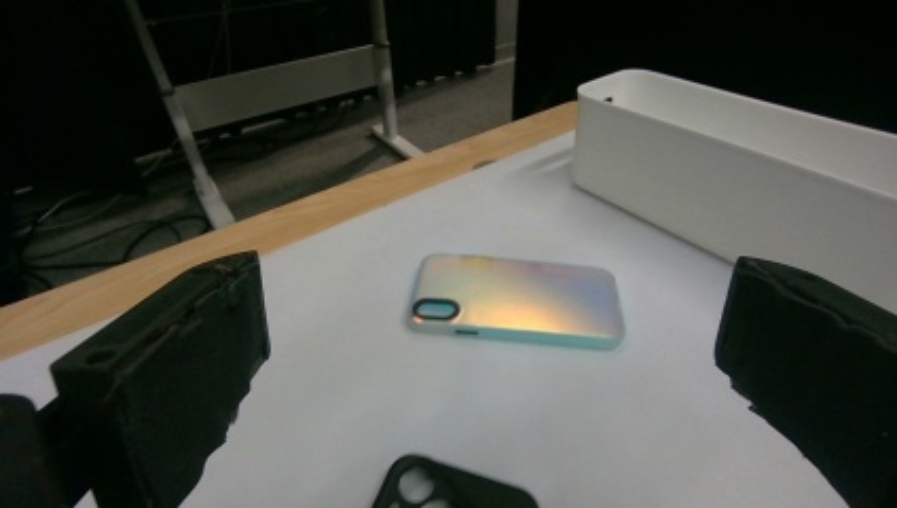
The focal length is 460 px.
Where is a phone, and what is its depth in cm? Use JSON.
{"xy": [521, 301], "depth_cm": 32.3}
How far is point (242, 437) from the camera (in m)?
0.257
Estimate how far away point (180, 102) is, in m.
1.454
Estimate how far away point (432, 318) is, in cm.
31.3
